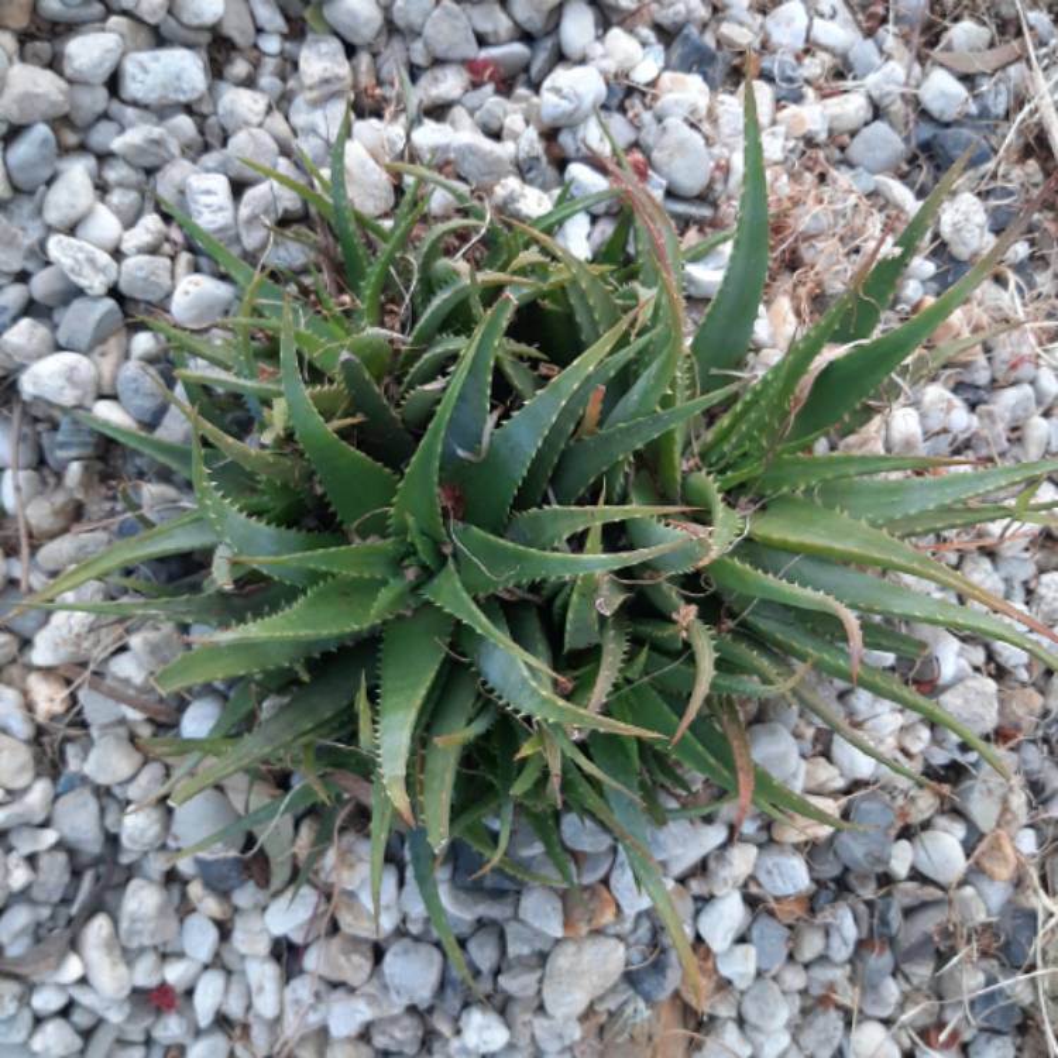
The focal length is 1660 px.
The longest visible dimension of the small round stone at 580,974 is 43 mm.
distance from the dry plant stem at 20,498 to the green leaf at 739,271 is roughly 322 mm
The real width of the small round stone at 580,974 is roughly 29 mm.
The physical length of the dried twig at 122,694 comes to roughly 58 mm.
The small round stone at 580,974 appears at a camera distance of 721 mm.
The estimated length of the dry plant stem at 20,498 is 85 mm.
